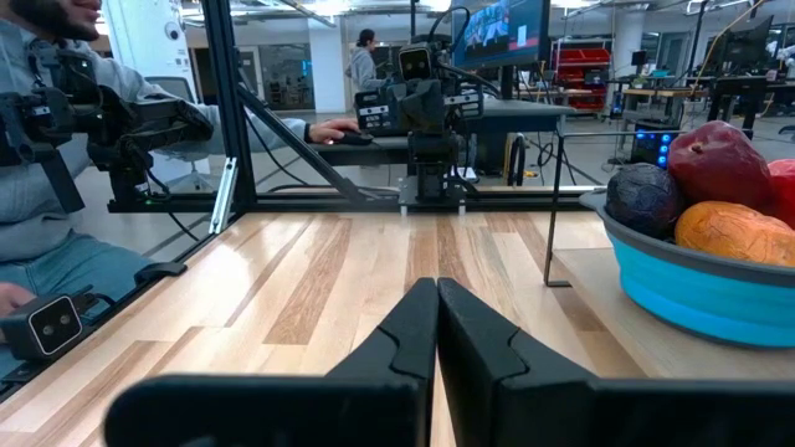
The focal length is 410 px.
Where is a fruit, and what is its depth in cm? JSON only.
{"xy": [644, 205], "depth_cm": 31.8}
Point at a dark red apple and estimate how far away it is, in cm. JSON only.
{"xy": [718, 169], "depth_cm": 30.2}
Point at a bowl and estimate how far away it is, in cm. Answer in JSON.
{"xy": [724, 297], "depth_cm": 27.5}
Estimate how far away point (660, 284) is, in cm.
31.1
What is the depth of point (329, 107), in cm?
437.7
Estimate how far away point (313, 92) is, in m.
4.337
